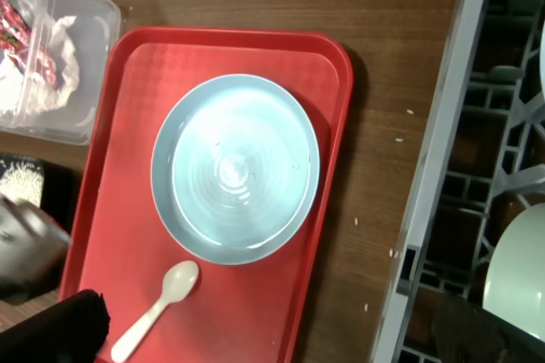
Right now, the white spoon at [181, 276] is thirty centimetres from the gripper tips.
